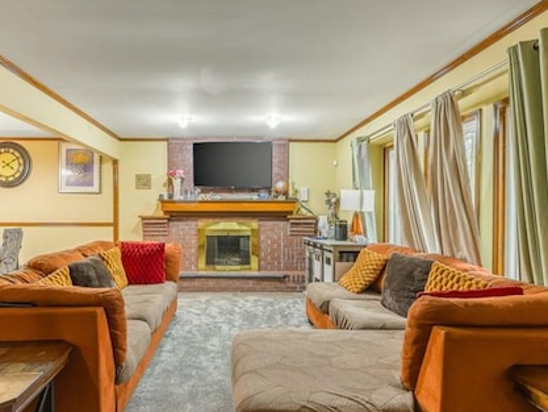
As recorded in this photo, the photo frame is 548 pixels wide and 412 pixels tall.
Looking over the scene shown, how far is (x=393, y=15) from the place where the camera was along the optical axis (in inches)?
94.1

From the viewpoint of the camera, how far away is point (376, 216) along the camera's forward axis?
5.43 meters

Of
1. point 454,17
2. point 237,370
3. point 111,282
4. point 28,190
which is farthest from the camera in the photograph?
point 28,190

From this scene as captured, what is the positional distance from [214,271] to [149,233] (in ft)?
4.03

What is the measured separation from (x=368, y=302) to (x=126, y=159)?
4541 mm

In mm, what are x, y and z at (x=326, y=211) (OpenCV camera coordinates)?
(837, 91, 6530)

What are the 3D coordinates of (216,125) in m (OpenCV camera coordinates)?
(-0.82, -1.11, 5.29)

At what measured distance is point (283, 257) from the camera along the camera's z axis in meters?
6.31

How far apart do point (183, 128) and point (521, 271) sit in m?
4.07

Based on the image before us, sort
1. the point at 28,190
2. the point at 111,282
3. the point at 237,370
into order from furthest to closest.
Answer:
the point at 28,190
the point at 111,282
the point at 237,370

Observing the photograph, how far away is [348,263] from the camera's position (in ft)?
14.5

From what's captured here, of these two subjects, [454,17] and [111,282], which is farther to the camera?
[111,282]

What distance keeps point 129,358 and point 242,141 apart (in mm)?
4557

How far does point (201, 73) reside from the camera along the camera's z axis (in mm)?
3204

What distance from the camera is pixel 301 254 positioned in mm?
6345

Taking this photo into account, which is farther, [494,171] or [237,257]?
[237,257]

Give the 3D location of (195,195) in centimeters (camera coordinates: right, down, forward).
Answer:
(-130, -17, 616)

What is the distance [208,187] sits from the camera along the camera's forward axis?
6176mm

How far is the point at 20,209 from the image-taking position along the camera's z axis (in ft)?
19.7

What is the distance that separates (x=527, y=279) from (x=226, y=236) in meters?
4.51

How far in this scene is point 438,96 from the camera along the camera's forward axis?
3299 millimetres

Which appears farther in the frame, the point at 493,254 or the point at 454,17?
the point at 493,254

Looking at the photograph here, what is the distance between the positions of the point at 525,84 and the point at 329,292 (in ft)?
6.93
